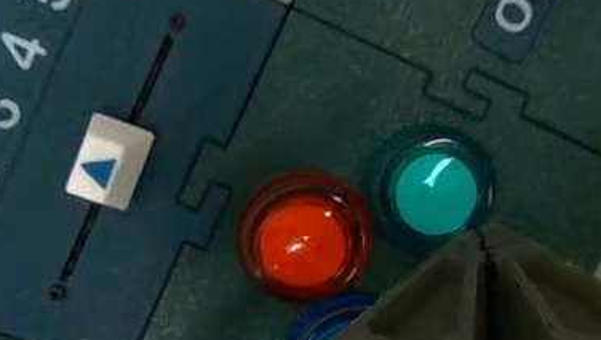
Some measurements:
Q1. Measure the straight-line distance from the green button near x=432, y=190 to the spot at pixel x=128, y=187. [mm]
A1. Roughly 70mm in a straight line.

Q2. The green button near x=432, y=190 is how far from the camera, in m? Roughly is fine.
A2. That's 0.17m.

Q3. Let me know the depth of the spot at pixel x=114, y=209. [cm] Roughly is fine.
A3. 18cm from the camera.

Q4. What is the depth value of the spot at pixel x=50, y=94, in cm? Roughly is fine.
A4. Its depth is about 17cm.

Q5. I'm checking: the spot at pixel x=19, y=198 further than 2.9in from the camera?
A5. yes

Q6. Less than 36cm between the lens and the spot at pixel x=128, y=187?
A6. yes

